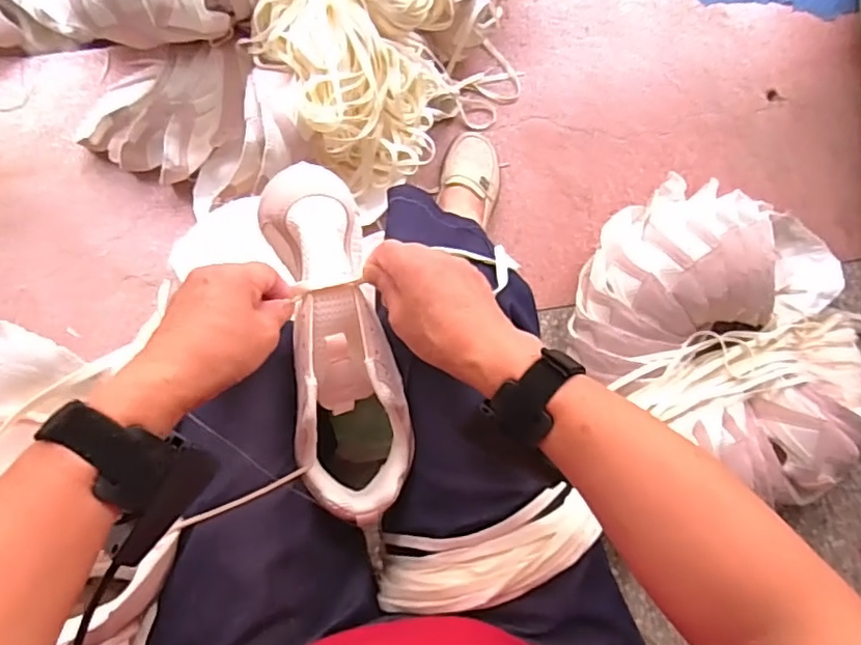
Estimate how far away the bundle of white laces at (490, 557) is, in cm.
43.0
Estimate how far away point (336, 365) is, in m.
0.40
